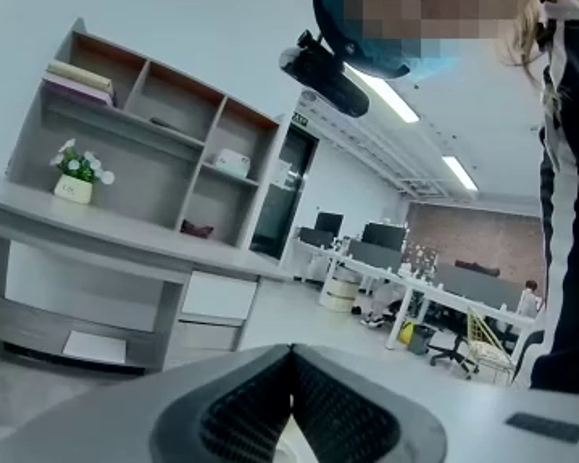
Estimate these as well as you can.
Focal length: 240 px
> Which of pixel <231, 200> and pixel <324, 147> is the camera farther from?
Pixel <324, 147>.
> Estimate how far from the lens pixel <468, 225> is. (Unit: m) Roughly is fine.
4.4 metres.
> Along the viewing direction, how far away is pixel <386, 260>? (Unit: m) Roughly is fine.
2.8 metres.
> how far apart pixel <124, 204> and pixel <468, 225>
(Unit: m) Roughly is fine.
5.7 metres.
